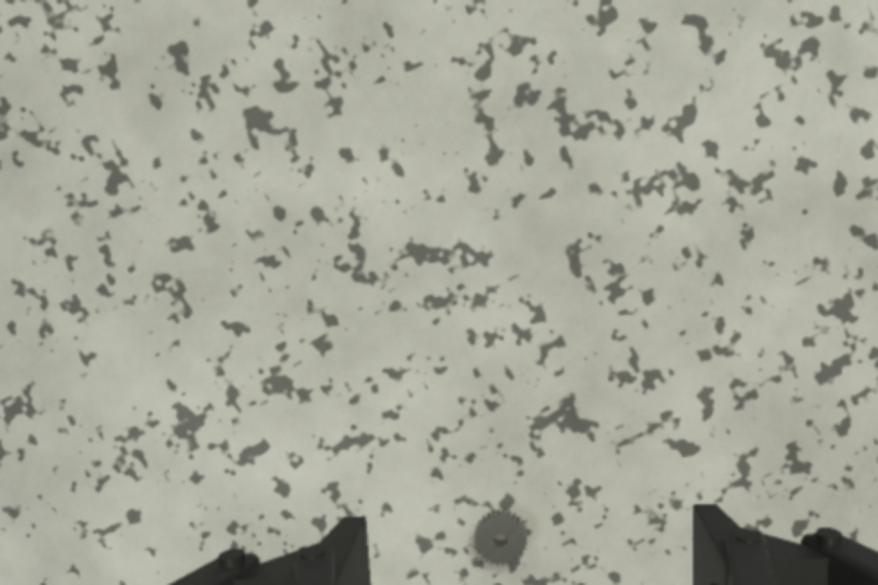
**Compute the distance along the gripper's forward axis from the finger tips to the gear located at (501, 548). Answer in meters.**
0.193 meters

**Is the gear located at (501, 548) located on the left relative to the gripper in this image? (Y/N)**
Y

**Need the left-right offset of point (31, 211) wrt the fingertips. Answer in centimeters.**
left by 23.5 centimeters

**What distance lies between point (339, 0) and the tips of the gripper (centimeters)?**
28.1 centimeters

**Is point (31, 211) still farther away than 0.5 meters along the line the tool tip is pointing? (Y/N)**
N

